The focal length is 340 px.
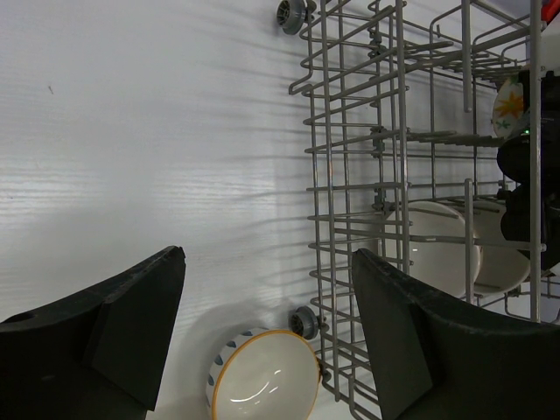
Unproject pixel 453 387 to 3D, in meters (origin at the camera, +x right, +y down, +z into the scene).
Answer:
(0.033, 0.033, 0.065)

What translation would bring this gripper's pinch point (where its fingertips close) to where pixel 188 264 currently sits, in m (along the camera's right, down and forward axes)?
(-0.082, 0.030, 0.170)

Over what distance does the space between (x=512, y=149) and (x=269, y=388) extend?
336 millimetres

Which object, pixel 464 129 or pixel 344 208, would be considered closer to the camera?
pixel 344 208

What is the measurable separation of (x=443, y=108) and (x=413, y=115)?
0.244 feet

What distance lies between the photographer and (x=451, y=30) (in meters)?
0.534

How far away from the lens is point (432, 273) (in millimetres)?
383

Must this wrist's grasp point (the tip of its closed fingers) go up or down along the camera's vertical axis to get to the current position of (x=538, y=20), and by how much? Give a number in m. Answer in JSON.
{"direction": "up", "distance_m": 0.118}

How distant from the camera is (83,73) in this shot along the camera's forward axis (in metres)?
0.274

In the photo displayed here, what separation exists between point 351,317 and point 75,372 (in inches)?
13.92

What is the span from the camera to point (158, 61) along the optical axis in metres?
0.305

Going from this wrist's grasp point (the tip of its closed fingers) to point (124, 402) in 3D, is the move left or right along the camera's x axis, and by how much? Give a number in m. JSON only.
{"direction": "left", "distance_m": 0.037}

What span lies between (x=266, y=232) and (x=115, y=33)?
226 millimetres

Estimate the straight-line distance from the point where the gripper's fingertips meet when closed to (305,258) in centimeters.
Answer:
24.6

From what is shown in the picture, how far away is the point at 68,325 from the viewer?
0.226 ft

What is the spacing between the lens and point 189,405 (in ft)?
1.050

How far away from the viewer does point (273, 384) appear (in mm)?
346

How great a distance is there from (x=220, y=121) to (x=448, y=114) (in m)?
0.379

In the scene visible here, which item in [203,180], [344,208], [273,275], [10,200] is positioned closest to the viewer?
[10,200]

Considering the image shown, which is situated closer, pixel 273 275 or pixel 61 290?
pixel 61 290

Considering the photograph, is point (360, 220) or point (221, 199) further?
point (360, 220)

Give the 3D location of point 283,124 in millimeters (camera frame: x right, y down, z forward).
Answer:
(1, -99, 374)

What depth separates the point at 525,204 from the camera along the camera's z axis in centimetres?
32.5

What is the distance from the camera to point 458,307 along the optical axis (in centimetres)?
8.0

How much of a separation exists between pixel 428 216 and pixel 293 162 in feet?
0.538

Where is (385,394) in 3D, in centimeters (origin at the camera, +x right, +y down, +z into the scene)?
(3.2, 5.6, 10.5)

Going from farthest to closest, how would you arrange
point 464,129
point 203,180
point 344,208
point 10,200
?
point 464,129
point 344,208
point 203,180
point 10,200
